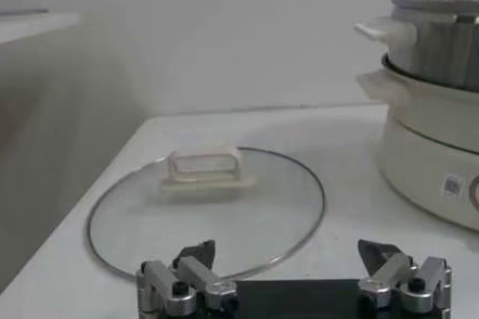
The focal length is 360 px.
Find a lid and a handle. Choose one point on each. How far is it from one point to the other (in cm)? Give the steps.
Lid: at (240, 198), depth ≈ 44.9 cm
Handle: at (389, 30), depth ≈ 34.7 cm
Offset across the image ≈ 23.2 cm
Depth offset = 44.9 - 34.7 = 10.2 cm
Straight-line distance = √(offset across the image² + depth offset²) = √(23.2² + 10.2²) = 25.3 cm
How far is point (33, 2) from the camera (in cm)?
64.1
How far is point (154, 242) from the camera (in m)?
0.380
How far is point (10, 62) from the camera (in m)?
0.688
